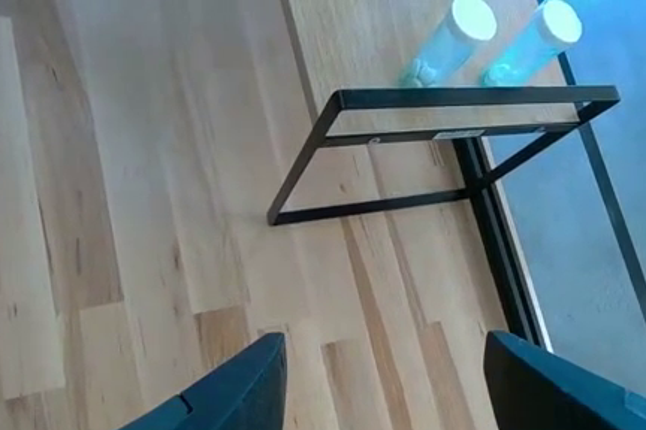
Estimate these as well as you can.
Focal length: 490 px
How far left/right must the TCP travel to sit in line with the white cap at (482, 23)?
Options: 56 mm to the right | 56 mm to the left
56 mm to the right

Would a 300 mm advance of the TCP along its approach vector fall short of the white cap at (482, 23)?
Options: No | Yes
No

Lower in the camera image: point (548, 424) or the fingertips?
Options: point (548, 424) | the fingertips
point (548, 424)

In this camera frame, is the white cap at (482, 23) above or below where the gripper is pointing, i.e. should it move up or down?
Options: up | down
up

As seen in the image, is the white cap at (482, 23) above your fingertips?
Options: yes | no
yes

